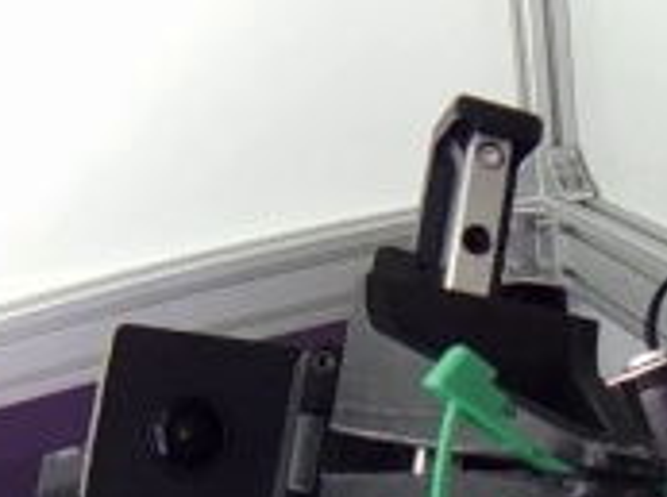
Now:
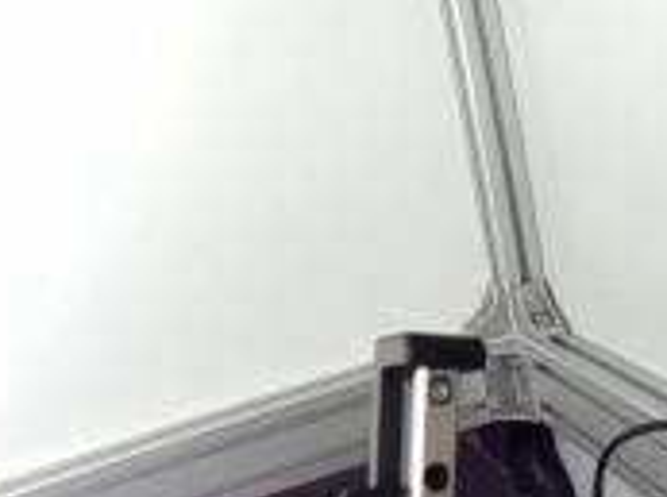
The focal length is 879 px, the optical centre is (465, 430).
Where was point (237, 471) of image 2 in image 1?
[245, 307]
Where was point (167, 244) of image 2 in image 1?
[195, 70]
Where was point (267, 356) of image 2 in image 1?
[286, 194]
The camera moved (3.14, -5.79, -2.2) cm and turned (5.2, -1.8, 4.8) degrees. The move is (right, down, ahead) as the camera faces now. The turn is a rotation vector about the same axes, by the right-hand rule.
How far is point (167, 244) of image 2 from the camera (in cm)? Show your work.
In image 1: (195, 70)
Lens distortion: too large to triangulate
Estimated depth ≈ 70.3 cm
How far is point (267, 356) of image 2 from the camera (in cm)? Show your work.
In image 1: (286, 194)
Lens distortion: too large to triangulate
Estimated depth ≈ 76.7 cm
